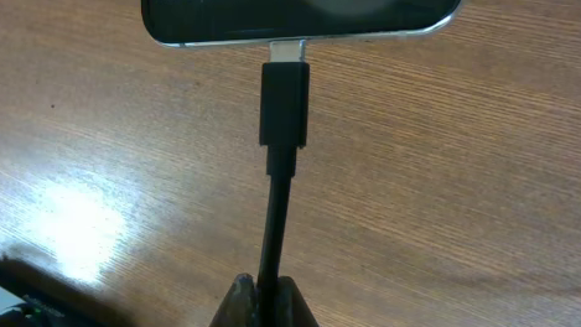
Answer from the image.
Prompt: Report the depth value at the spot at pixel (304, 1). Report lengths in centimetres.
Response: 7.8 centimetres or so.

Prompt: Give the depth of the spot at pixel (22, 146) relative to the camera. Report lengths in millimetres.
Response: Its depth is about 371 millimetres.

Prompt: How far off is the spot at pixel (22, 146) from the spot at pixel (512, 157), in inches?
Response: Just about 16.2 inches.

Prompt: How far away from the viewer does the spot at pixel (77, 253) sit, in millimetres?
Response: Its depth is about 349 millimetres.

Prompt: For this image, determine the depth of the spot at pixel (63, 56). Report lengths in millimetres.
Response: The spot at pixel (63, 56) sits about 358 millimetres away.

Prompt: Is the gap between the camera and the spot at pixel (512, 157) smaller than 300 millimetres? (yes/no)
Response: yes

